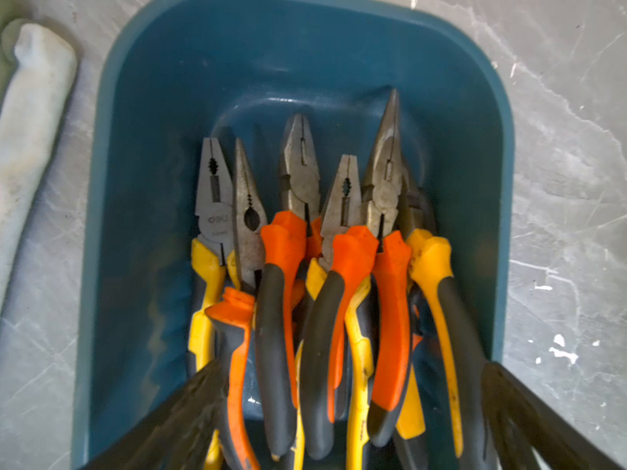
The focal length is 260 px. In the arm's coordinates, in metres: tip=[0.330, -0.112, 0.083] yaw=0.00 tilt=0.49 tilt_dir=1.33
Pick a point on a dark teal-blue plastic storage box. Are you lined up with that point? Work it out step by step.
Dark teal-blue plastic storage box: at (154, 122)
Spot straight below the gripper: (340, 330)
Error right in the picture ≈ -0.082 m
Error up in the picture ≈ 0.093 m
Picture right, in the arm's axes = (cos(yaw), sin(yaw)) = (cos(0.00), sin(0.00)) = (1.000, 0.000)
Picture up, in the arm's axes = (-sin(yaw), cos(yaw)) = (0.000, 1.000)
Move = error right × picture right + error up × picture up = -0.082 × (1.000, 0.000) + 0.093 × (0.000, 1.000) = (-0.082, 0.093) m
New position = tip + move = (0.330, -0.112) + (-0.082, 0.093) = (0.248, -0.019) m
Length of the move = √((-0.082)² + 0.093²) = 0.124 m
Lined up (within 0.02 m)? 0.124 ≥ 0.02, so no
